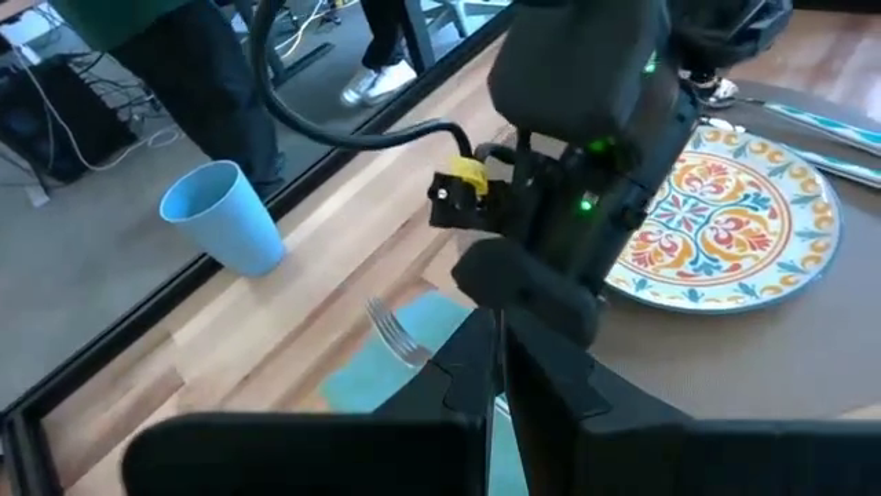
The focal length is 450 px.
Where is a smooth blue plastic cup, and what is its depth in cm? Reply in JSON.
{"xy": [249, 250], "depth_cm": 43.3}
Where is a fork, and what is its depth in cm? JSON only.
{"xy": [408, 350], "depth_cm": 35.1}
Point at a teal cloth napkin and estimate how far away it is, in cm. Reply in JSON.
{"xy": [375, 374], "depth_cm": 34.8}
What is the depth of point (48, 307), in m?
1.84
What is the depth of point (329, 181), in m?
0.52
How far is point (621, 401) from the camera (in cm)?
6.1
